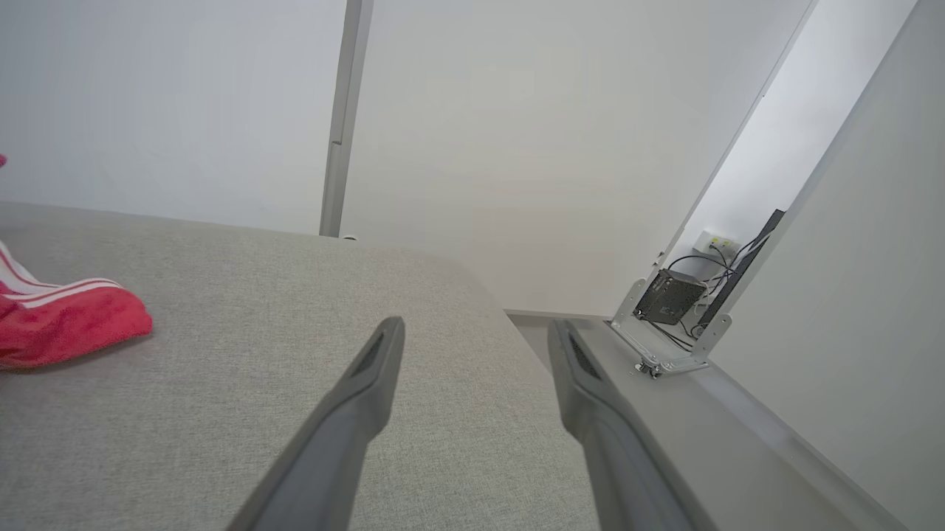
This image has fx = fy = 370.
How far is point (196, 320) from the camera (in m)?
0.278
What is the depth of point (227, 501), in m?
0.184
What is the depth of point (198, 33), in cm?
48.3
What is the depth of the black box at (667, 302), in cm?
129.5
